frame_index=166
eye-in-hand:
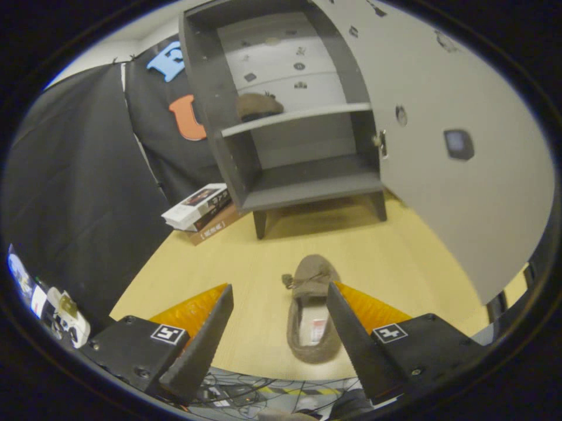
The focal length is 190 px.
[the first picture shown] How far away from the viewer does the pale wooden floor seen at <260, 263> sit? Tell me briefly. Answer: Depth: 0.457 m.
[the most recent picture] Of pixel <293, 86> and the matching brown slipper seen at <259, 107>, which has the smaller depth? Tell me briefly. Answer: The matching brown slipper seen at <259, 107> sits closer.
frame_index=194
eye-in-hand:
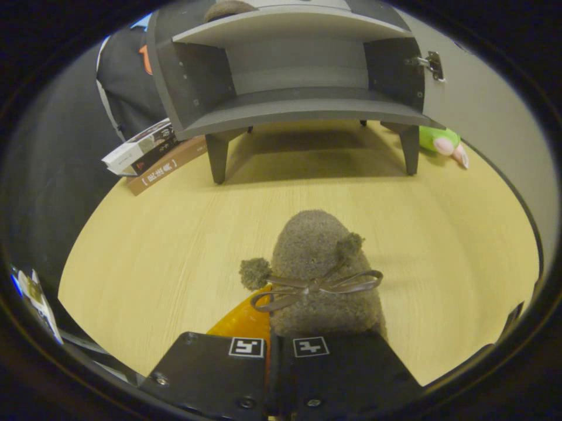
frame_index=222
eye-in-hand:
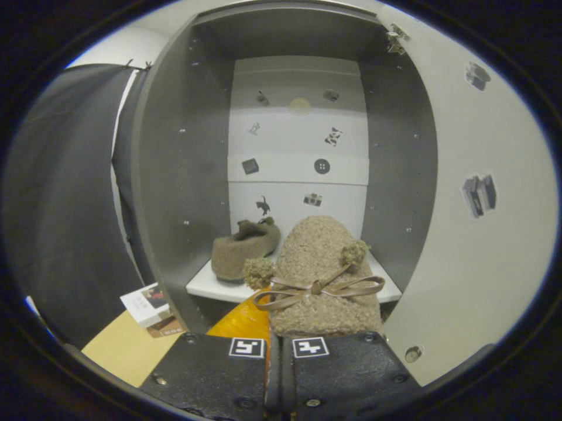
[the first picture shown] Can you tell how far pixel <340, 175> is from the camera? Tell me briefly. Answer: The camera is 0.513 m from pixel <340, 175>.
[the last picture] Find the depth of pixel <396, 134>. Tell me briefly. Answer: Depth: 0.268 m.
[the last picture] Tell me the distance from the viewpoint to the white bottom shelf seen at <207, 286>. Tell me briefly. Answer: I'd say 0.272 m.
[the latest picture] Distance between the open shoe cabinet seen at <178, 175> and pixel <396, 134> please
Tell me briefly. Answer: About 0.364 m apart.
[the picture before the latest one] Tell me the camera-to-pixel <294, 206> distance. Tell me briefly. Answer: It's roughly 0.275 m from the lens.
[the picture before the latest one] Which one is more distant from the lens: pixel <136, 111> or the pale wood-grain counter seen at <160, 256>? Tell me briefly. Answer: Pixel <136, 111> is further away.
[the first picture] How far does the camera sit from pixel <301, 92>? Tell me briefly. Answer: About 0.506 m.
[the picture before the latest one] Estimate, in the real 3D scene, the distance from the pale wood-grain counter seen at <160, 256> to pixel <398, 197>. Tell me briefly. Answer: That's roughly 0.375 m.
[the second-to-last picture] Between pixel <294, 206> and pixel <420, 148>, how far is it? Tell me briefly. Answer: Estimated: 0.394 m.
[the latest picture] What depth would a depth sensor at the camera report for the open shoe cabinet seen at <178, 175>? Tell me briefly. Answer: That's 0.249 m.
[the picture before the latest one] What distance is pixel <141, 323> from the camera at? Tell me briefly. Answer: About 0.148 m from the camera.
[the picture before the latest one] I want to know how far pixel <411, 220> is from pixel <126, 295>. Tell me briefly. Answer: It's about 0.423 m.
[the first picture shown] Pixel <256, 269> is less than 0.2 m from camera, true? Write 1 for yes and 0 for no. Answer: 0
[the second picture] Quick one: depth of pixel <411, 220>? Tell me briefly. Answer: 0.221 m from the camera.
